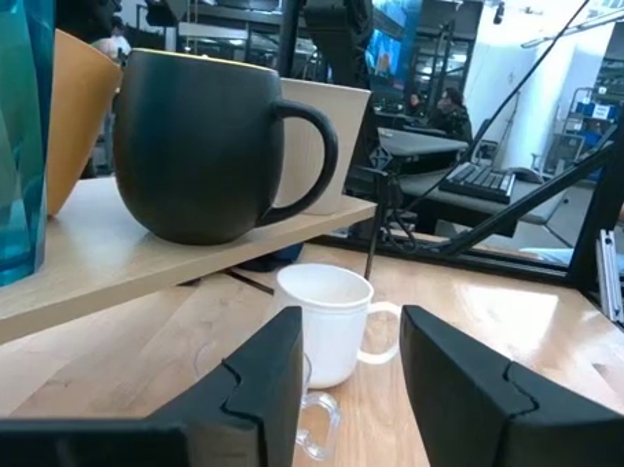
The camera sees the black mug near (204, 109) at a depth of 0.228 meters.
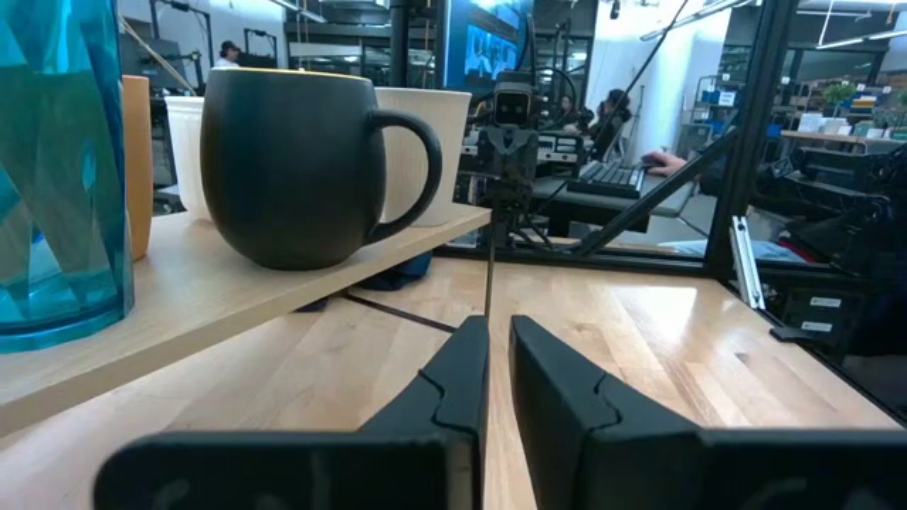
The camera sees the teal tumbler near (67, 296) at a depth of 0.181 meters.
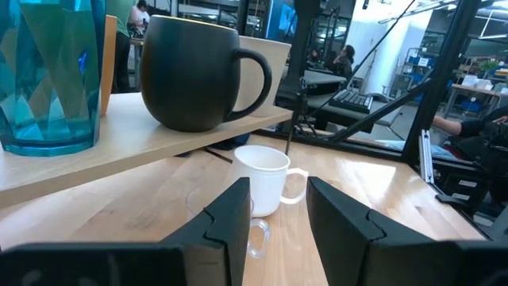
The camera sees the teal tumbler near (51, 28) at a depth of 0.160 meters.
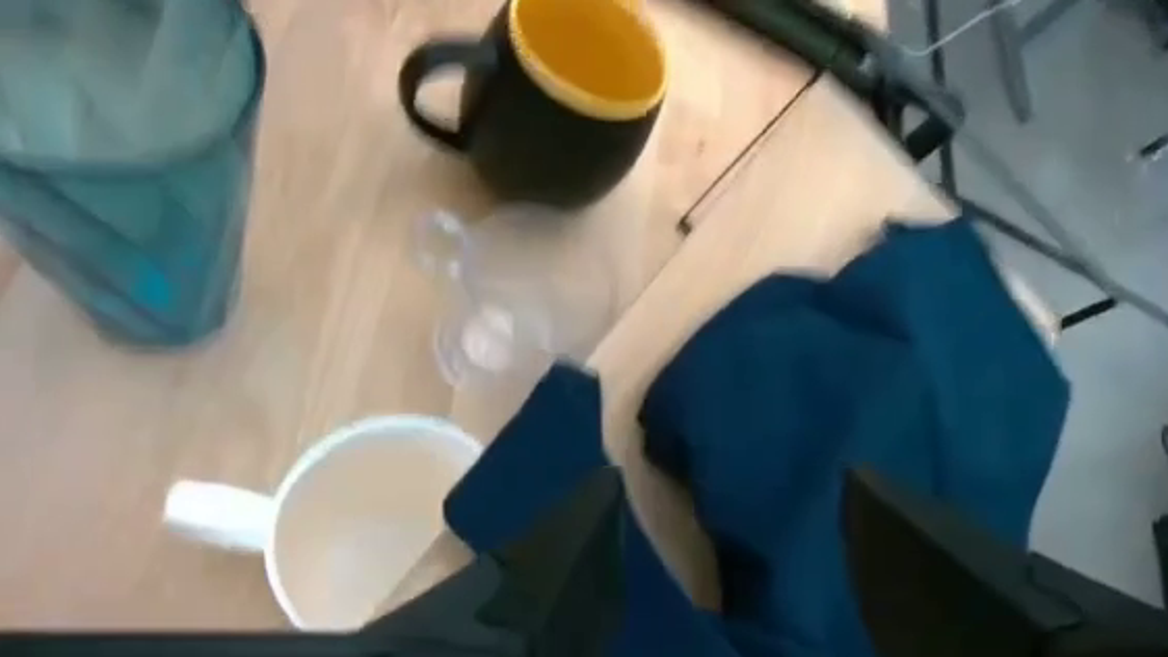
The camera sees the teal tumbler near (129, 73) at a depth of 0.185 meters.
